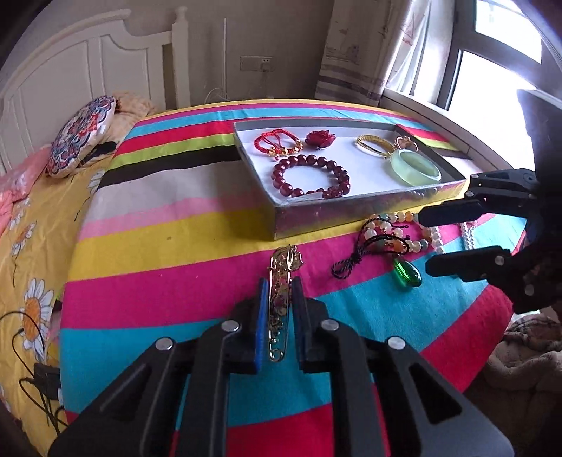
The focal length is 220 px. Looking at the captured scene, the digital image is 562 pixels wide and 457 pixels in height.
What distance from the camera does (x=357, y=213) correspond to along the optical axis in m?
0.169

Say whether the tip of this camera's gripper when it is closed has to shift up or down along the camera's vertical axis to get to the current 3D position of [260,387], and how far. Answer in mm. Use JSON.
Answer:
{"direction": "down", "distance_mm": 47}

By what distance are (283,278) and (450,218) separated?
0.433 ft

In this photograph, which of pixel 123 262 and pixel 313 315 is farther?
pixel 123 262

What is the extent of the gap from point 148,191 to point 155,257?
0.089m

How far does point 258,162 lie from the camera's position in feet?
0.745

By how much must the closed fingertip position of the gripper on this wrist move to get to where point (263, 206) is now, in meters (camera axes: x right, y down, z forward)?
(-0.012, -0.053, 0.029)

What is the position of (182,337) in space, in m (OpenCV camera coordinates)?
(-0.057, 0.061, 0.106)

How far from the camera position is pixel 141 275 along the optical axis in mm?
129

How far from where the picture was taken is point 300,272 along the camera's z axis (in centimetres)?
14.3

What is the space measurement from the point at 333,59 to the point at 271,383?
1051 millimetres

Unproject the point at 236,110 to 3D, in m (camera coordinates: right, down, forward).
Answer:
(-0.087, -0.239, 0.376)

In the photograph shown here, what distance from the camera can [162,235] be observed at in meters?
0.155

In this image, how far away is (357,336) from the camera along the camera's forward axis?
0.071 m

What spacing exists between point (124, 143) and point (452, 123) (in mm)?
813

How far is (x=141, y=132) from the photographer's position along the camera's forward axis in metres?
0.306

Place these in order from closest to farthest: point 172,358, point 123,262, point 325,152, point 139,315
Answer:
point 172,358
point 139,315
point 123,262
point 325,152

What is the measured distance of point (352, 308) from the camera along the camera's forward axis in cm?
12.7

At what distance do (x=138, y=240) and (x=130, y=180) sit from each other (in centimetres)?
10.4

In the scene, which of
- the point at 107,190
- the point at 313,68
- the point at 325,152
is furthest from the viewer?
the point at 313,68

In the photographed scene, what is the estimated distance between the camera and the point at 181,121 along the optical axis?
33.3 cm

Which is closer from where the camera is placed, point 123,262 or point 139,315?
point 139,315

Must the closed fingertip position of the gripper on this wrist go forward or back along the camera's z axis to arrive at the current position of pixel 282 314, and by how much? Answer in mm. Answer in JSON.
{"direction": "back", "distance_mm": 19}

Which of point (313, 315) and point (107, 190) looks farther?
point (107, 190)

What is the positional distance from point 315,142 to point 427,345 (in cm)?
24.4

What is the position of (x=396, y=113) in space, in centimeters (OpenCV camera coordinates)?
(37.4, -37.8, 54.7)

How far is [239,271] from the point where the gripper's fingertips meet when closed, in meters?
0.030
